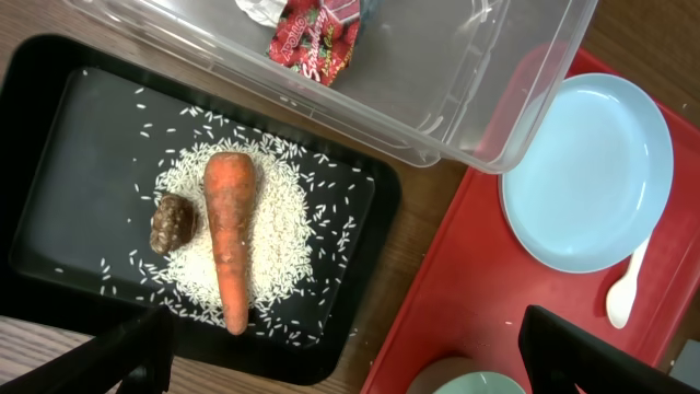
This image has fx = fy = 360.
Input: What depth does the camera see the surface at (135, 254) at? (in millimeters)
Output: 275
Input: The black tray @ (66, 143) is how far from the camera? (in millimeters)
Output: 258
Input: Range to the orange carrot @ (228, 234)? (in millimeters)
Output: 259
